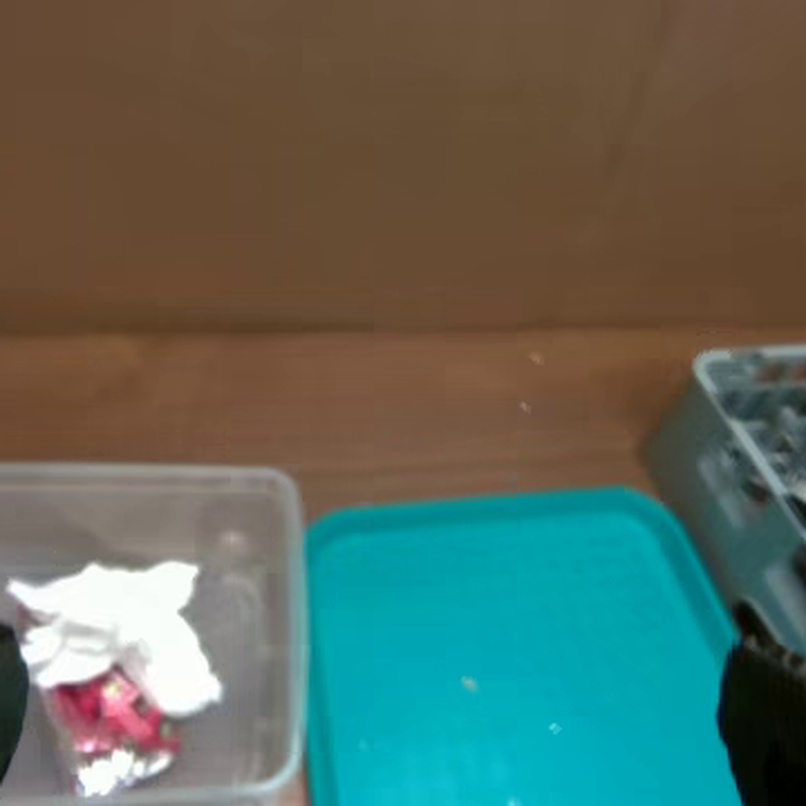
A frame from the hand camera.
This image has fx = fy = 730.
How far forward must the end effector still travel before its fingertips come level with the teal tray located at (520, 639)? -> ~30.9 centimeters.
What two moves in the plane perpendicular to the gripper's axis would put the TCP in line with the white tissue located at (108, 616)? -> 15.7 centimeters to the left, 22.6 centimeters down.
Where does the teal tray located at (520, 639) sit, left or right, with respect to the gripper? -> Right.
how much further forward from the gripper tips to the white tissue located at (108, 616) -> ~25.6 centimeters.
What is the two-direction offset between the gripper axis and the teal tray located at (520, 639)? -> 10.0 centimeters to the right, 29.4 centimeters down.
